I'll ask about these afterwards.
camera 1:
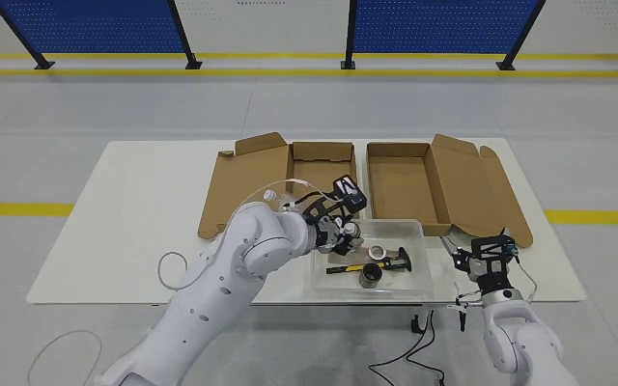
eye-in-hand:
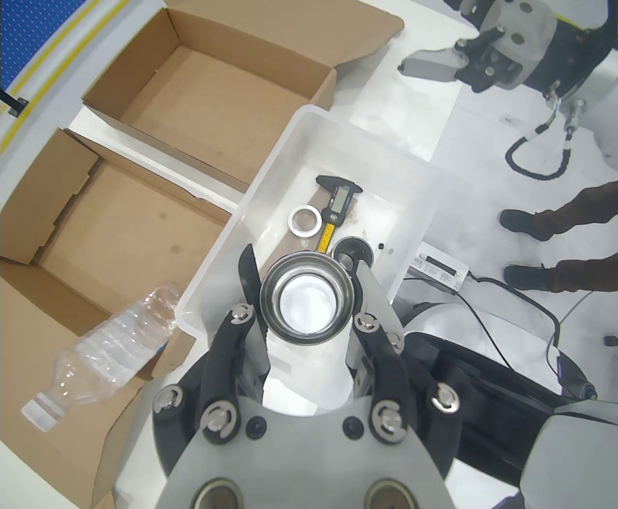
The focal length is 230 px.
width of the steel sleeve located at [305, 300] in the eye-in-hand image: 4.4 cm
